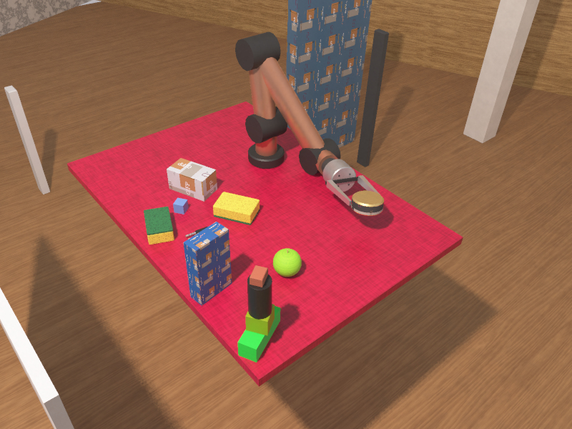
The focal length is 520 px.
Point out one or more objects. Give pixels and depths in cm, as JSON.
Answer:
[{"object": "can", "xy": [367, 203], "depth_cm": 134.7}, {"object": "block", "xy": [258, 276], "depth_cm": 101.1}, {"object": "cylinder", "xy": [259, 299], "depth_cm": 103.1}, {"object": "sponge", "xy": [159, 225], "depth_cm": 137.3}]

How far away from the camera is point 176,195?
154.1cm

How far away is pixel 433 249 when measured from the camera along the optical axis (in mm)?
1389

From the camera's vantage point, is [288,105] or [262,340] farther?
[288,105]

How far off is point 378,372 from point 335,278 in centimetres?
87.2

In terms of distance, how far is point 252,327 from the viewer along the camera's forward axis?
3.588 feet

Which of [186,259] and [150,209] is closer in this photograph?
[186,259]

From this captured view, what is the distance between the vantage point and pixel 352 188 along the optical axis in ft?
5.223

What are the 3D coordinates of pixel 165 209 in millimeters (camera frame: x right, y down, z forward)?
(-332, -15, 1427)

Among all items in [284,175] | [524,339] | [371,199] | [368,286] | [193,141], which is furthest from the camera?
[524,339]

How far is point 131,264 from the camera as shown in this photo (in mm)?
2421

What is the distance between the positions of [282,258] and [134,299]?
1.220m

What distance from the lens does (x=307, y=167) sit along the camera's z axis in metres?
1.633

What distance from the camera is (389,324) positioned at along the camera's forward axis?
2.188 meters

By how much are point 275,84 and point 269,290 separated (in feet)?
2.352

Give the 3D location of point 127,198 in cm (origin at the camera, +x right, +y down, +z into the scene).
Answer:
(-46.7, -4.7, 152.4)

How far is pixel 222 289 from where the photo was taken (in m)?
1.249

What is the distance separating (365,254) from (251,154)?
529 millimetres
